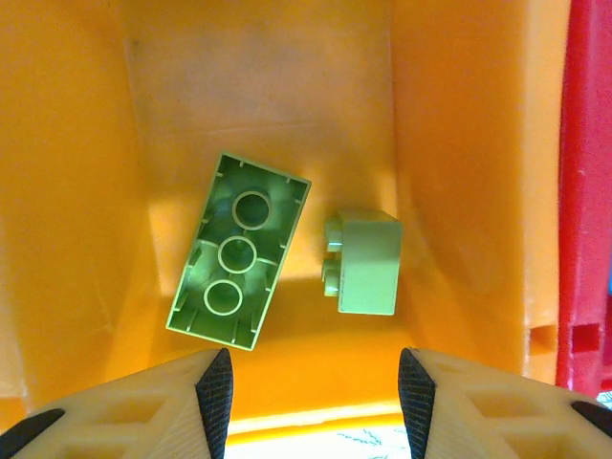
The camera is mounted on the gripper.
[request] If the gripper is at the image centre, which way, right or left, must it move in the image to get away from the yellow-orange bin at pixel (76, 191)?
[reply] right
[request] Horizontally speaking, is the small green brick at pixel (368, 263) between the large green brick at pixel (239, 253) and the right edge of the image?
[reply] yes
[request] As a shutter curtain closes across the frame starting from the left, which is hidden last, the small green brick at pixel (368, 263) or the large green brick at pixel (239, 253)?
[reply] the small green brick
